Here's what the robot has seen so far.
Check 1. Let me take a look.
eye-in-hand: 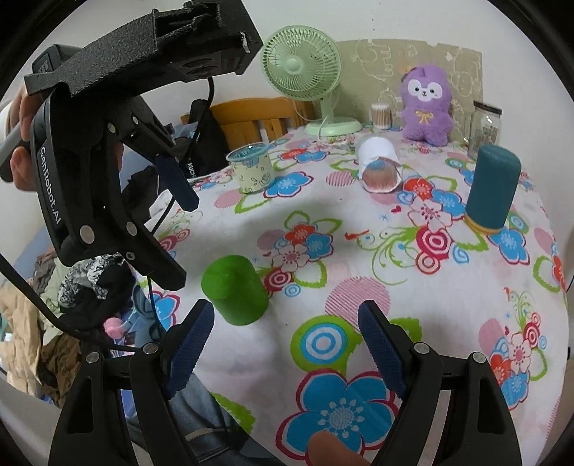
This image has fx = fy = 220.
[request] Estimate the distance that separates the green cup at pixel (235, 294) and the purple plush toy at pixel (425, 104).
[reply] The distance is about 21.8in.
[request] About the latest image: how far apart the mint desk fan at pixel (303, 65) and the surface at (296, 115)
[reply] That's roughly 12.1in.
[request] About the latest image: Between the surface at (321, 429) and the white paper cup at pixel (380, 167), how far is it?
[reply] Looks like 12.2in.
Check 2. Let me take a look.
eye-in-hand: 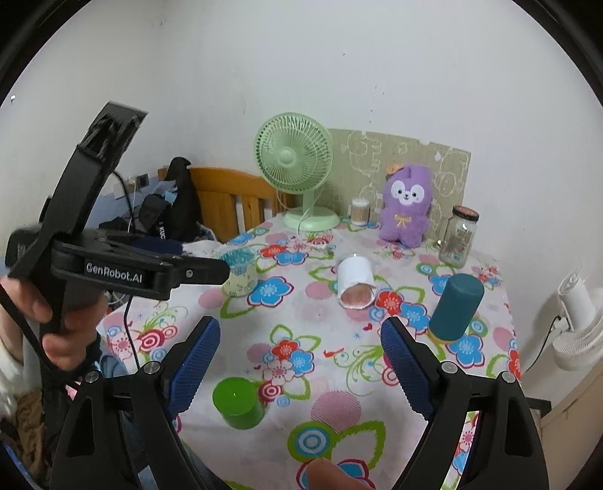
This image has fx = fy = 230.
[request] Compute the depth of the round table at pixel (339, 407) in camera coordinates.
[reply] Its depth is about 9.2in.
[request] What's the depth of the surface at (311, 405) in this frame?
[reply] It's 9.4in away.
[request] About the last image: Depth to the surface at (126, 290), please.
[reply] Depth: 3.8in.
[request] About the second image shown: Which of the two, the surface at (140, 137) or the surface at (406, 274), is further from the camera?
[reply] That would be the surface at (140, 137).
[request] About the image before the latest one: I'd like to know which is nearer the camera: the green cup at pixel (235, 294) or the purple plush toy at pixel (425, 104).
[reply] It looks like the green cup is nearer.
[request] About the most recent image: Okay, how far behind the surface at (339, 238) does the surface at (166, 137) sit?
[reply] Close to 18.2in.
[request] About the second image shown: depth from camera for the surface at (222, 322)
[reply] The camera is 14.0in from the surface at (222, 322).
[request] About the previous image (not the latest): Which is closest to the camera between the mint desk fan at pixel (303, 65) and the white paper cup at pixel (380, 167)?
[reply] The white paper cup sits closer.
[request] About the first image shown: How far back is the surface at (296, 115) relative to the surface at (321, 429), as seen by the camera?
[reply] Close to 22.6in.
